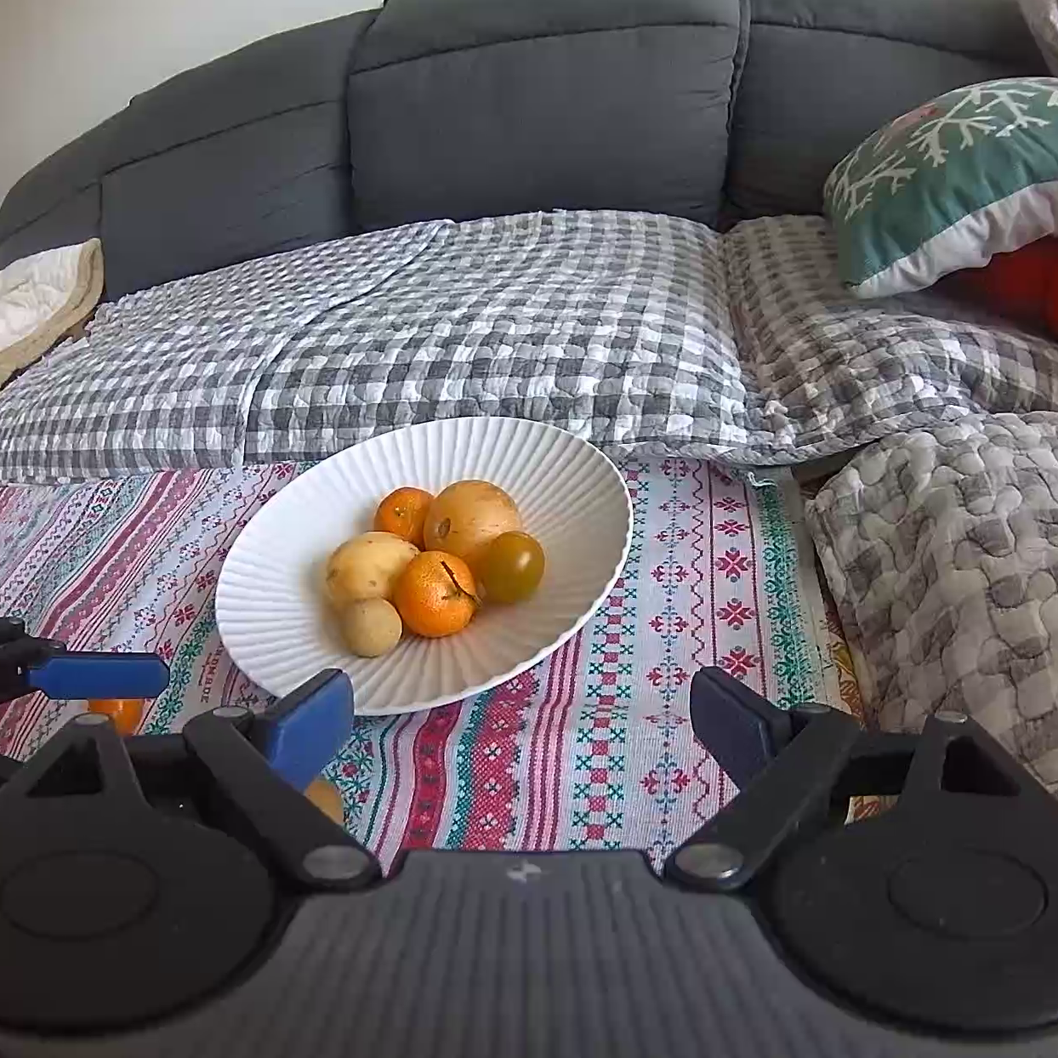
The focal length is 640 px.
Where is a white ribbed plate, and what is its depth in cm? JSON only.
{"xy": [278, 629], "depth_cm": 28.8}
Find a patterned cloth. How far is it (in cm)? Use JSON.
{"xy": [1015, 571], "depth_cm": 19.3}
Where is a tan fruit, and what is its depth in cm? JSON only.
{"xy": [467, 514], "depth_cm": 30.1}
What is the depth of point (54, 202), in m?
0.998
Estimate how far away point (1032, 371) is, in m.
0.292
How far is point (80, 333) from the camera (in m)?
0.877
